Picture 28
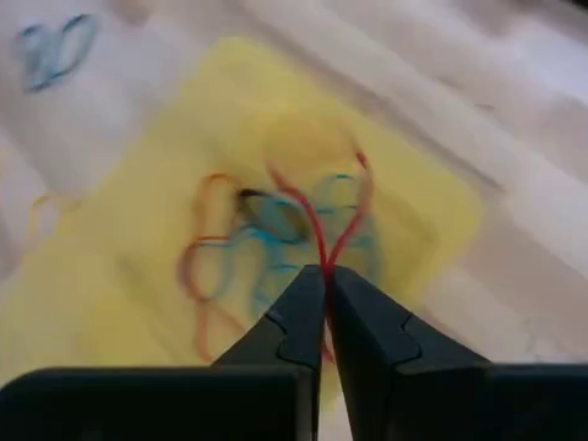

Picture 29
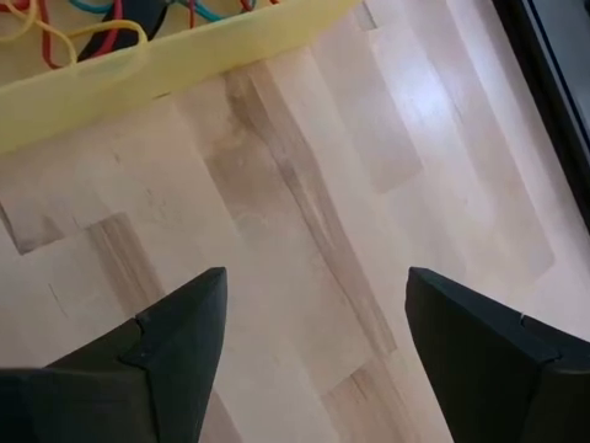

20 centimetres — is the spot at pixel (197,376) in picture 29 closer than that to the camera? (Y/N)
Y

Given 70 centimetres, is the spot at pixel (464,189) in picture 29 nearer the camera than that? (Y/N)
Y

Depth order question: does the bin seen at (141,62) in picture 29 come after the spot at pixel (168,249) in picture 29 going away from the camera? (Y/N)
N

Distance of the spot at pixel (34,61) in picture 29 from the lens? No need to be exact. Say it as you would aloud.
seventeen centimetres

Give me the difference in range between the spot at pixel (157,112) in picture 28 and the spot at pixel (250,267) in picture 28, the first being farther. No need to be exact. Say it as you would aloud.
five centimetres

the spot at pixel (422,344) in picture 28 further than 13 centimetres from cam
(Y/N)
N

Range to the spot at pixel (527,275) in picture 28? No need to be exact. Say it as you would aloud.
twenty-three centimetres

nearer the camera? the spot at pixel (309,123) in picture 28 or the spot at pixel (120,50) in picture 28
the spot at pixel (309,123) in picture 28

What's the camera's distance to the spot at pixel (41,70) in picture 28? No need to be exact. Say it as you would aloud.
thirty-seven centimetres

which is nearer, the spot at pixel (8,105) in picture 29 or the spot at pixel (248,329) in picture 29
the spot at pixel (8,105) in picture 29

